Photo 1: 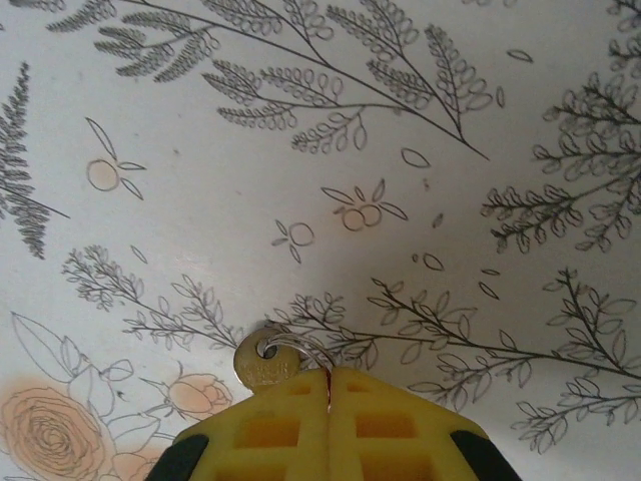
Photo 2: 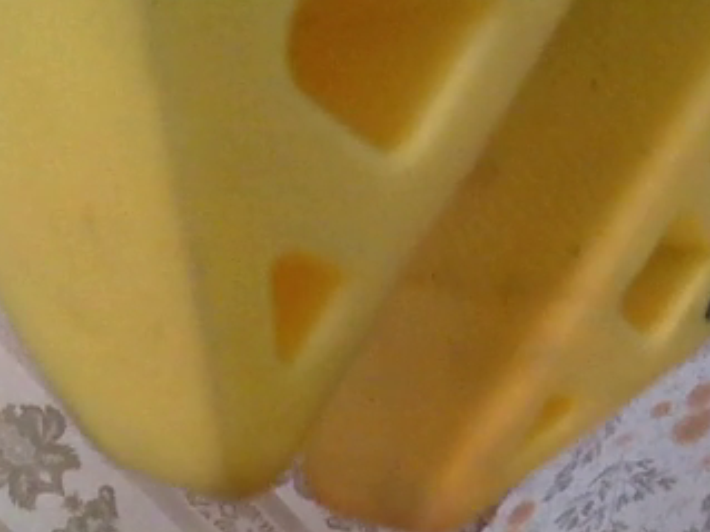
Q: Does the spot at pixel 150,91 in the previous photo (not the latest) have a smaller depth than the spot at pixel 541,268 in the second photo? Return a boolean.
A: false
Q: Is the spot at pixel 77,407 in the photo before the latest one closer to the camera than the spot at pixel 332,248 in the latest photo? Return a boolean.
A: false
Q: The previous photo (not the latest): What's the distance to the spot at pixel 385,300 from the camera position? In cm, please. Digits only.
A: 9.3
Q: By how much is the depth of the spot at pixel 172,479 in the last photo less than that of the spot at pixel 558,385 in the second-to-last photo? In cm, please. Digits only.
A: 4.1
